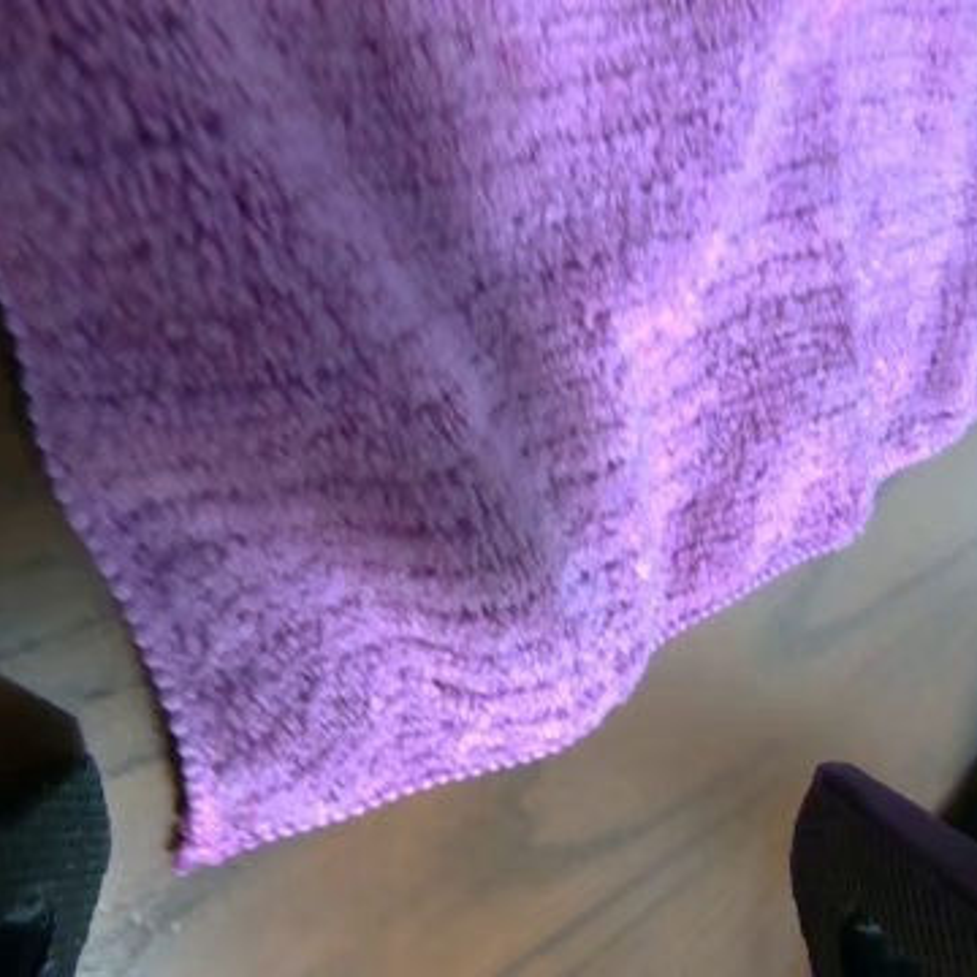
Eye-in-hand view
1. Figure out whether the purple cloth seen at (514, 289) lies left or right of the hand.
right
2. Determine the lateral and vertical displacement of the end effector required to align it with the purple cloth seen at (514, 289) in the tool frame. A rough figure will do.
right 1 centimeter and up 5 centimeters
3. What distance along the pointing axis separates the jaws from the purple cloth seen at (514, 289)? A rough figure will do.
4 centimeters
